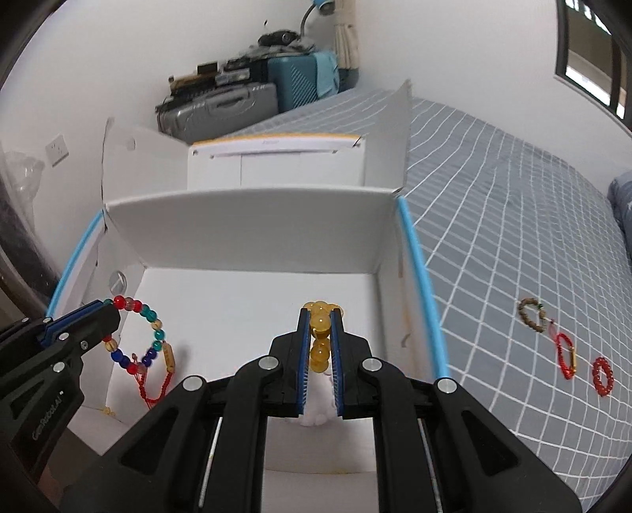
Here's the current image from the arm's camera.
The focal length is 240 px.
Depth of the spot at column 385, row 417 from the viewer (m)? Around 0.05 metres
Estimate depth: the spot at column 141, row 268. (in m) Around 0.28 metres
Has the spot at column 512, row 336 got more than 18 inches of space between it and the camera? Nope
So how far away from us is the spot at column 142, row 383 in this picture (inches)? Around 7 inches
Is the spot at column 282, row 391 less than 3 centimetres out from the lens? Nope
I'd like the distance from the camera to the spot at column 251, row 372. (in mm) Around 69 millimetres
